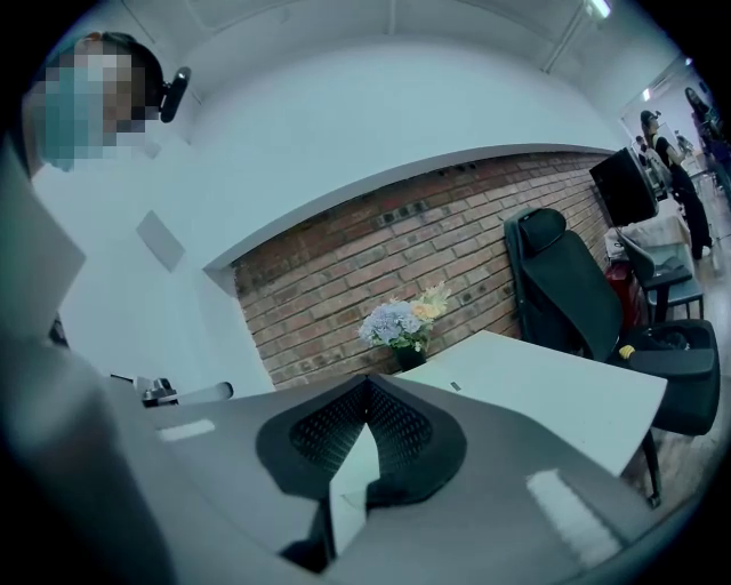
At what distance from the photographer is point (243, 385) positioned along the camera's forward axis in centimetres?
50.5

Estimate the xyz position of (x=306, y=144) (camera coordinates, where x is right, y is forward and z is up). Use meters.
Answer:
(-0.237, 0.529, 0.553)

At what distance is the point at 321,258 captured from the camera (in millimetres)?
656

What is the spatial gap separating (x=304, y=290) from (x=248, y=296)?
0.889 ft

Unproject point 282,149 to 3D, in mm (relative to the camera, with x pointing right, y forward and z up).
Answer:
(-340, 532, 551)

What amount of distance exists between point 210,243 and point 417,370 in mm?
857

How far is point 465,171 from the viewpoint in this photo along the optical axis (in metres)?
0.651

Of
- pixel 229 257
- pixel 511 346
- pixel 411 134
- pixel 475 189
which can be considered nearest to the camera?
pixel 511 346

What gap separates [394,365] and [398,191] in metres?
0.694

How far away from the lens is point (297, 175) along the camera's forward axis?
523 mm

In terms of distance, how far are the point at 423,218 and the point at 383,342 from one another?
1.628 feet

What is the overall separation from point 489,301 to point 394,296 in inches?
15.36

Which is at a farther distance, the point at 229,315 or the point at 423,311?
the point at 229,315

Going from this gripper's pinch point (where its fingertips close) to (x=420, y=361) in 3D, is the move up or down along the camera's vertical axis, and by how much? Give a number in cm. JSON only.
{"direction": "down", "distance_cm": 18.6}

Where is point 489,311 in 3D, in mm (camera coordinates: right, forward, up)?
(486, 606, -94)

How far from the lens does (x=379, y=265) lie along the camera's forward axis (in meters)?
0.644

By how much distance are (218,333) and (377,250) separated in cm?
67.6

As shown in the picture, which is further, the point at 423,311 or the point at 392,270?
the point at 392,270

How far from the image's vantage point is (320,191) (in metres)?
0.517

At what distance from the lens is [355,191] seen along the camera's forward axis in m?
0.575

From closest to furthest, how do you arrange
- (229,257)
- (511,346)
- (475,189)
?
1. (511,346)
2. (229,257)
3. (475,189)

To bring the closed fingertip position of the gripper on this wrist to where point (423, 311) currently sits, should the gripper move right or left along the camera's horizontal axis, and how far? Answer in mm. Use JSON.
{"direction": "right", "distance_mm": 146}

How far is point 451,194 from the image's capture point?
2.127 feet

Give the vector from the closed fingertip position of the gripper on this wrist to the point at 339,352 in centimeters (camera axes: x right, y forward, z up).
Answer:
(-10.1, 51.8, -19.1)

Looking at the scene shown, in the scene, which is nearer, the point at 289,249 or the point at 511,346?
the point at 511,346

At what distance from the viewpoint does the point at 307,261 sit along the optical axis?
658 mm

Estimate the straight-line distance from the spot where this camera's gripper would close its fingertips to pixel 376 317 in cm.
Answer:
34.2
